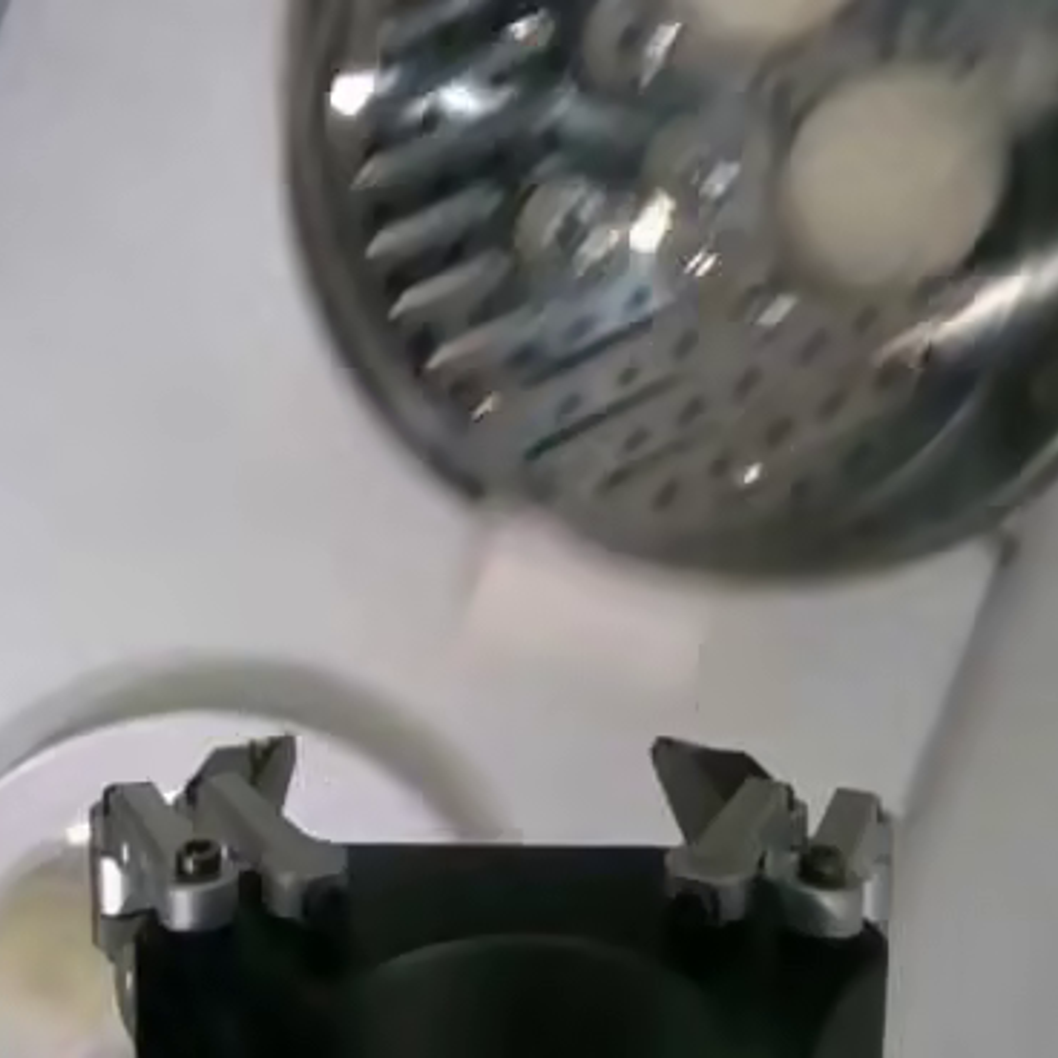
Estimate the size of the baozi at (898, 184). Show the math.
Physical span ≈ 7.3 cm
Edges: (863, 80), (928, 273)
Apparent span = √((928 - 863)² + (273 - 80)²) = 204 px
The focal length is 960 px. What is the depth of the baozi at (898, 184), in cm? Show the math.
Distance = focal length × physical span / apparent span = 960 × 7.3 / 204 = 34.4 cm
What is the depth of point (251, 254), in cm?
47.4
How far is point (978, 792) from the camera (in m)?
0.531
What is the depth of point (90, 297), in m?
0.466
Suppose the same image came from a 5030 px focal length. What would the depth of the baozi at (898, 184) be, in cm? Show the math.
Distance = focal length × physical span / apparent span = 5030 × 7.3 / 204 = 180.0 cm
